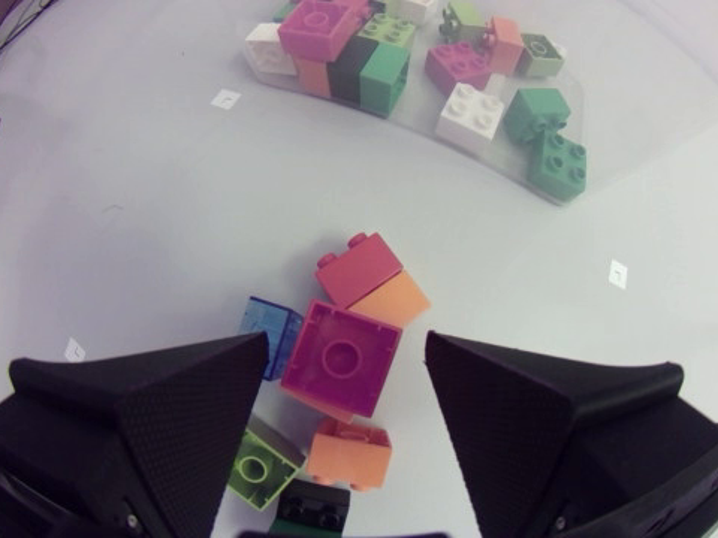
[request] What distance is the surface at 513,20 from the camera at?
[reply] 3.3 inches
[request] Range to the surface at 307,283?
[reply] 6.6 inches
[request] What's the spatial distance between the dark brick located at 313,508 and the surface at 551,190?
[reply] 8.0 inches
